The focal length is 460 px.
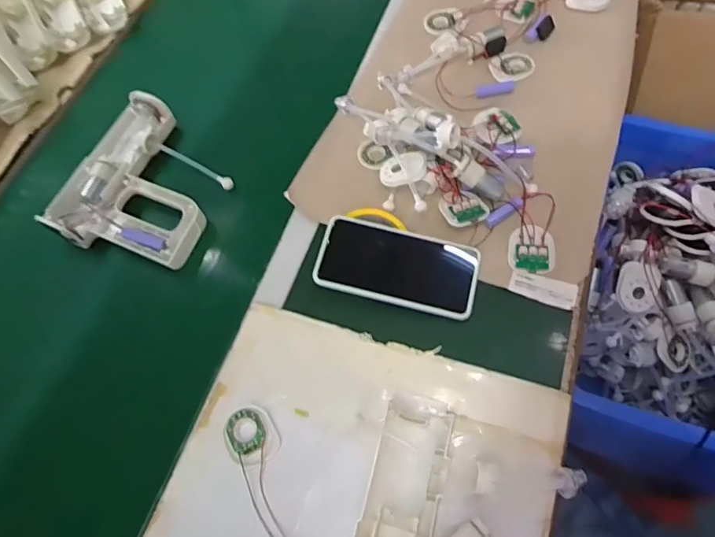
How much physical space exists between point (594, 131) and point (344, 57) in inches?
25.87

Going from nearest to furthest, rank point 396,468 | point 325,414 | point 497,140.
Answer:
point 396,468 → point 325,414 → point 497,140

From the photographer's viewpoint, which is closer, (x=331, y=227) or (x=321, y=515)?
(x=321, y=515)

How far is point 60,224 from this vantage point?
1.929 feet

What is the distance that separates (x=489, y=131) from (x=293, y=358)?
0.341 metres

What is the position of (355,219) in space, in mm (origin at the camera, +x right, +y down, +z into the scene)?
(-2, -54, 510)

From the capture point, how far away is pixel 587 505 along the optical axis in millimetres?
564

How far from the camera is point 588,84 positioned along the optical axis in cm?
57.5

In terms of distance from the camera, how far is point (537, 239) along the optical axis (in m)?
0.496

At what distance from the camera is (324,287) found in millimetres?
494

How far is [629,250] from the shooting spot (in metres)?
0.532

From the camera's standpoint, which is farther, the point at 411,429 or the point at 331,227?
the point at 331,227

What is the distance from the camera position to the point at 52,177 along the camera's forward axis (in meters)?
0.794

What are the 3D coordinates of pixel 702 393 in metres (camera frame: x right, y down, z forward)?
(0.493, 0.178, 0.622)

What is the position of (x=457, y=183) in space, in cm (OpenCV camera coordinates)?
(11.6, -9.9, 52.7)

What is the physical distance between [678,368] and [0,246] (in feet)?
3.136

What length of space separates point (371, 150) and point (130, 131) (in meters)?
0.326

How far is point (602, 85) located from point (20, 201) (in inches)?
33.58

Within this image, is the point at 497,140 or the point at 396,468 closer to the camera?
the point at 396,468

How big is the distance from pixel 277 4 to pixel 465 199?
31.54 inches

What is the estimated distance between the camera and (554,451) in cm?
41.5

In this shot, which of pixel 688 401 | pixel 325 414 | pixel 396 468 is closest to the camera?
pixel 396 468

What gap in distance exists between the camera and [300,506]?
434mm
